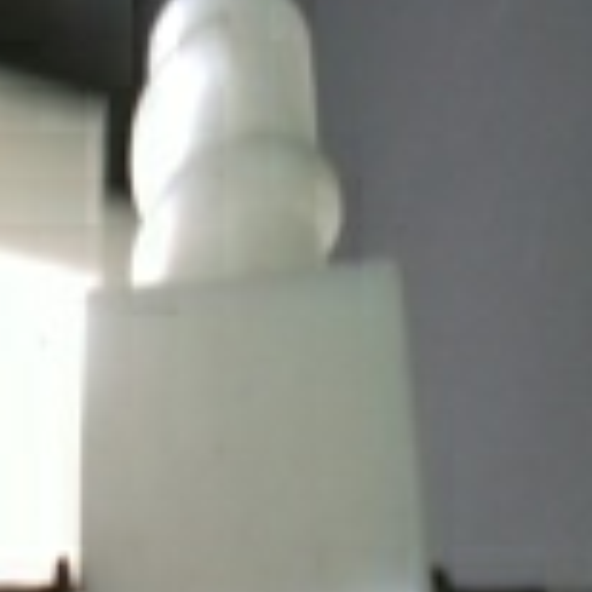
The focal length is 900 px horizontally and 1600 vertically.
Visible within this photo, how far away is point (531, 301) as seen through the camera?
0.227 m

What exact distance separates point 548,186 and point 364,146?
0.044 meters

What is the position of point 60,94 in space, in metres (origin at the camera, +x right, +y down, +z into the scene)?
(-0.049, -0.023, 0.183)

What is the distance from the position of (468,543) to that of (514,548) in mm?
14

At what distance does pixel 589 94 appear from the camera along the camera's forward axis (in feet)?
0.675

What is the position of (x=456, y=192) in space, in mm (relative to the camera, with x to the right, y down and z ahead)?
(36, -13, 210)

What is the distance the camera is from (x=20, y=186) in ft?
0.559

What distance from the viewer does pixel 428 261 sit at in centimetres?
21.7

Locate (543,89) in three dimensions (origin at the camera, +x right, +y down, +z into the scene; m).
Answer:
(0.053, -0.025, 0.203)

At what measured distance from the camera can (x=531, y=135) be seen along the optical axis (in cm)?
20.8

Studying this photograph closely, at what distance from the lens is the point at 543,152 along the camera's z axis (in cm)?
21.0

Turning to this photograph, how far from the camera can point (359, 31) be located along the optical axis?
189 mm

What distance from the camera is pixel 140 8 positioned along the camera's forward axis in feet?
0.587

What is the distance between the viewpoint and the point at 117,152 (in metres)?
0.191
